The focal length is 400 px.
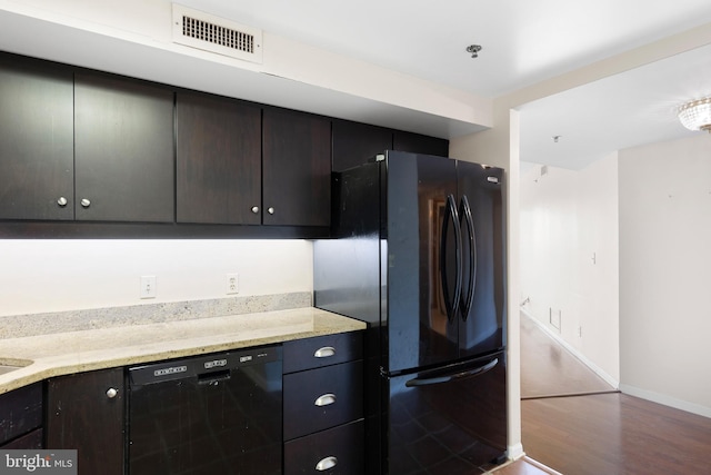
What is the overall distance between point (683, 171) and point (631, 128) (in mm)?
748

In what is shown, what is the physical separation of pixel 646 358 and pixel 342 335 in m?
3.11

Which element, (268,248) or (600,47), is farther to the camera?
(268,248)

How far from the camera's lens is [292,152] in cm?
228

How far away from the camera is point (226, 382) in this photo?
170 centimetres

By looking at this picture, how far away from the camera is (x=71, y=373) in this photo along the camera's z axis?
1.41 meters

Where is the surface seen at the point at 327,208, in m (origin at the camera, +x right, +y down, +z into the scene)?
(-0.17, -0.17, 2.39)

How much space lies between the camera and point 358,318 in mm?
2188

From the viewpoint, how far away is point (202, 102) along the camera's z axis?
6.61 feet

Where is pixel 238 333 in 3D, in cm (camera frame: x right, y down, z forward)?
(-55, 45, 188)

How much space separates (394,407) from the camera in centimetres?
199

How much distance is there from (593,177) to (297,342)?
392 cm

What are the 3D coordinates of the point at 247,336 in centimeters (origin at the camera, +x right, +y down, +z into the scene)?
(-49, 45, 181)

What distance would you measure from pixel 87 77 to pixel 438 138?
2125 millimetres

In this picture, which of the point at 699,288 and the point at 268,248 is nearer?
the point at 268,248

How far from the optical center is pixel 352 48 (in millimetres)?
1995

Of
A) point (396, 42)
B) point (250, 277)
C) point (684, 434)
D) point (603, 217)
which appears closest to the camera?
point (396, 42)

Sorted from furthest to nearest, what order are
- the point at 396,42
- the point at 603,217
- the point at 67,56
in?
the point at 603,217
the point at 396,42
the point at 67,56

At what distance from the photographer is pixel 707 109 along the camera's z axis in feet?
7.82

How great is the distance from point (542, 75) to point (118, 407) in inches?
104

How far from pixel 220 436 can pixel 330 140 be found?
1656mm

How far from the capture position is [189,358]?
162cm

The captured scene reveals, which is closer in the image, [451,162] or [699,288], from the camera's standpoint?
[451,162]
